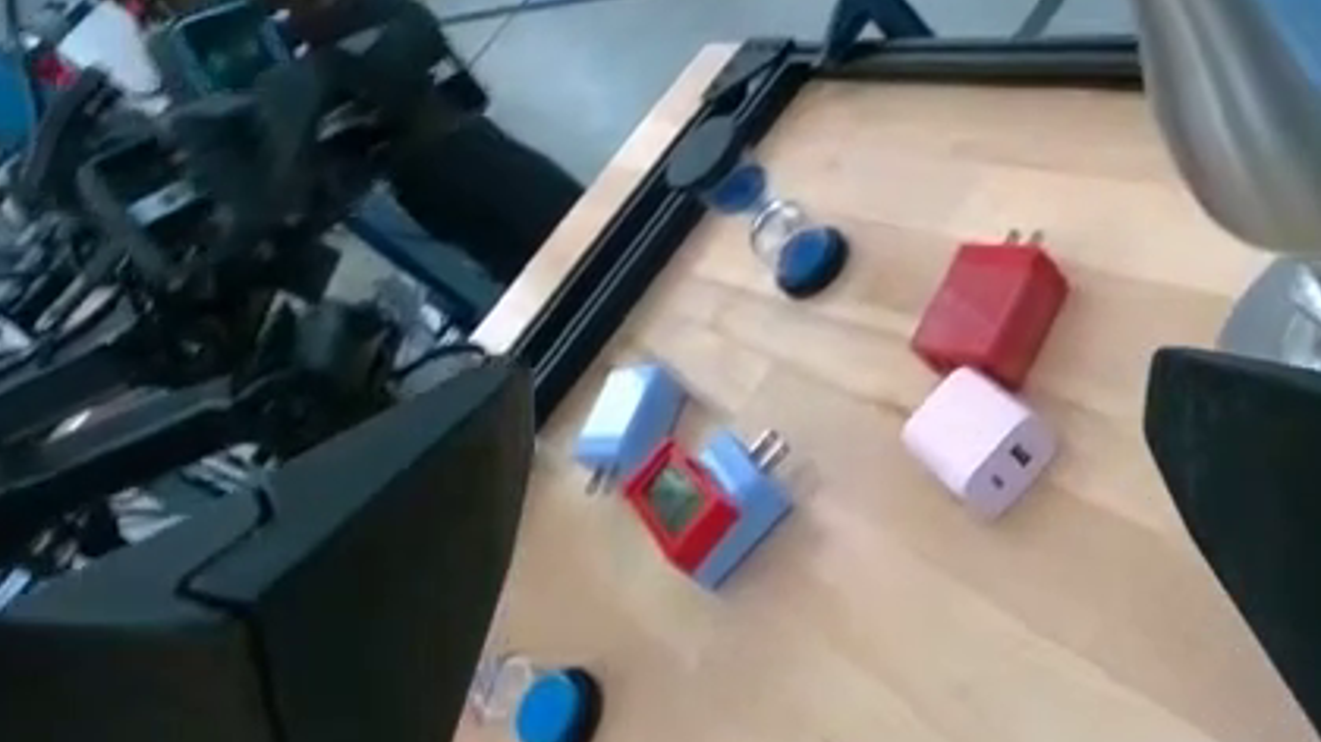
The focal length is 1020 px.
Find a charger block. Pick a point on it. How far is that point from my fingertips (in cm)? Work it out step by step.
Where the fingertips would meet: pixel (856, 401), depth ≈ 10.9 cm
Charger block: pixel (995, 306), depth ≈ 41.7 cm
Ahead = object depth - fingertip depth = 41.7 - 10.9 = 30.8 cm
Right of the fingertips ≈ 8.7 cm
Down from the fingertips ≈ 1.4 cm
Distance = √(ahead² + right² + down²) = √(30.8² + 8.7² + 1.4²) = 32.0 cm
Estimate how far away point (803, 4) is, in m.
2.932
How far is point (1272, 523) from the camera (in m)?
0.088
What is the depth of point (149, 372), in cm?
58.8
